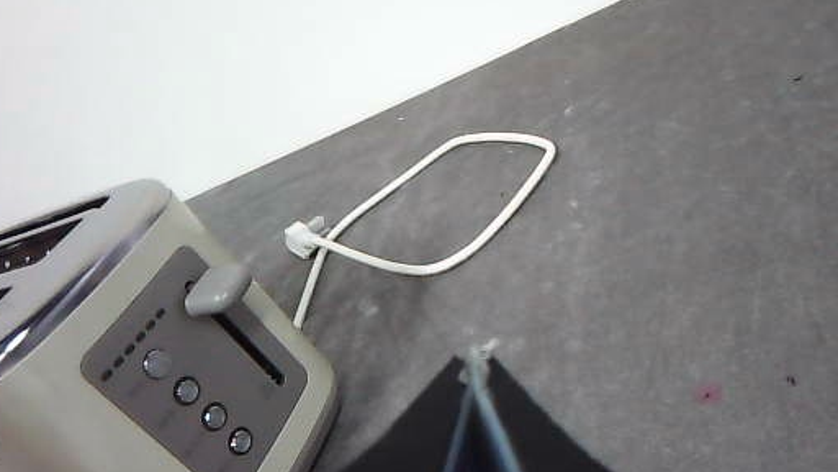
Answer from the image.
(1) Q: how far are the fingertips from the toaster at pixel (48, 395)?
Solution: About 26.1 cm from the toaster at pixel (48, 395).
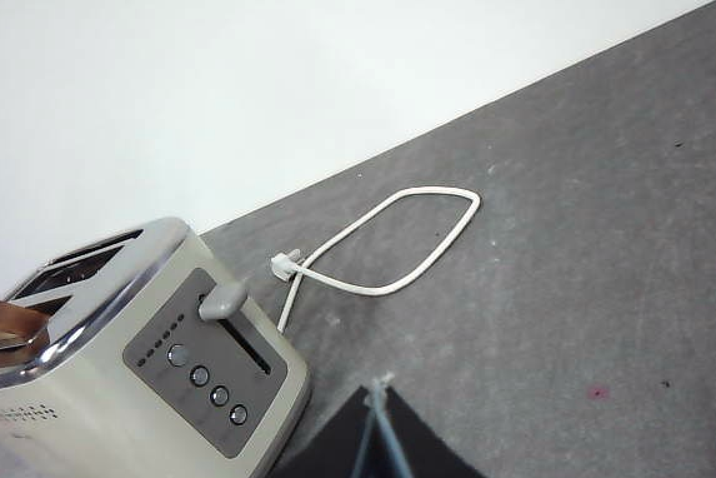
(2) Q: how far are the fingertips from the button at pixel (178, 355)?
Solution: About 25.7 cm from the button at pixel (178, 355).
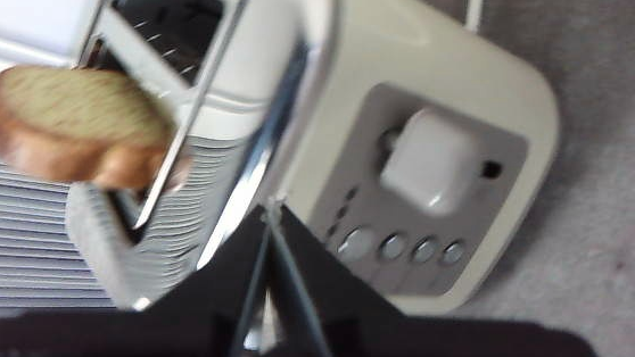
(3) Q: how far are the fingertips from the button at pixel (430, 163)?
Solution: About 5.6 cm from the button at pixel (430, 163).
